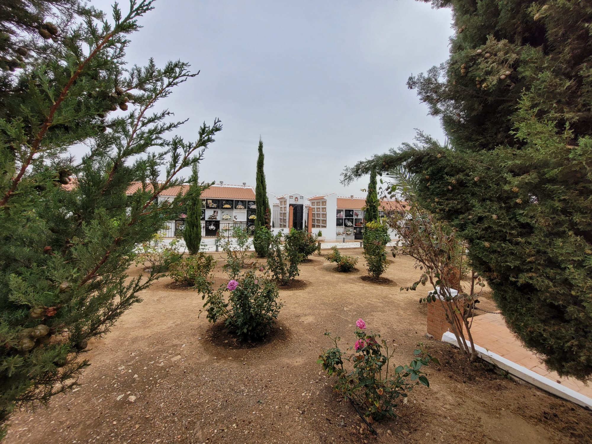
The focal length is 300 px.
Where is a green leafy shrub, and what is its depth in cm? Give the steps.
Location: (372, 373)
Endpoints: (320, 354), (428, 386)
Apparent size = sqrt((428 - 320)**2 + (386 - 354)**2) = 113 px
Actual size ~ 82.7 cm
Depth = focal length * actual size / apparent size = 300 * 82.7 / 113 = 219.6 cm
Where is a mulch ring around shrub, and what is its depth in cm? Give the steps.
Location: (233, 342)
Endpoints: (203, 338), (289, 335)
Apparent size = sqrt((289 - 203)**2 + (338 - 335)**2) = 86 px
Actual size ~ 94.6 cm
Depth = focal length * actual size / apparent size = 300 * 94.6 / 86 = 330.0 cm
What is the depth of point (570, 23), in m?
1.732
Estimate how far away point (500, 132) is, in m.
2.118
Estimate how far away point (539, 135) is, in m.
1.644
